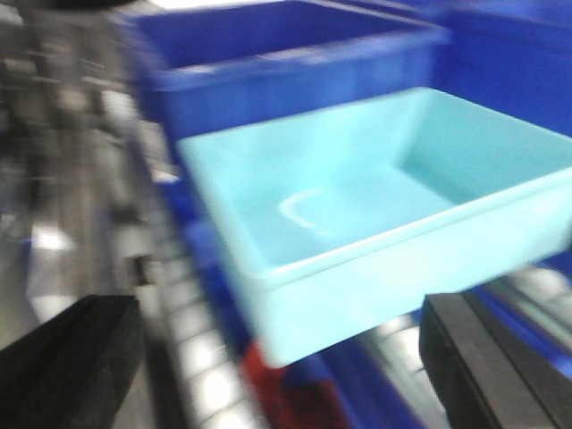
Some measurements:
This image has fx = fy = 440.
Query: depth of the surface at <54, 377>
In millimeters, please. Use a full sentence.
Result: The surface at <54, 377> sits 83 millimeters from the camera.
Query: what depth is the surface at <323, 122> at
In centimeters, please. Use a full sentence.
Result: From where the picture was taken, the surface at <323, 122> is about 52 centimeters away.
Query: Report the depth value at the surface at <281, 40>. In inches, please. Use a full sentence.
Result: The surface at <281, 40> is at a depth of 34 inches.
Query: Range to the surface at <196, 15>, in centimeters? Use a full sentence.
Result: Along the camera's viewing axis, the surface at <196, 15> is 81 centimeters out.
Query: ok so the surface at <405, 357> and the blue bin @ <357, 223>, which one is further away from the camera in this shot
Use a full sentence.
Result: Out of the surface at <405, 357> and the blue bin @ <357, 223>, the one further from the camera is the blue bin @ <357, 223>.
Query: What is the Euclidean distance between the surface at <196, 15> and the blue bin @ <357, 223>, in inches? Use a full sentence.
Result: Measured in 3D, the distance from the surface at <196, 15> to the blue bin @ <357, 223> is 21 inches.
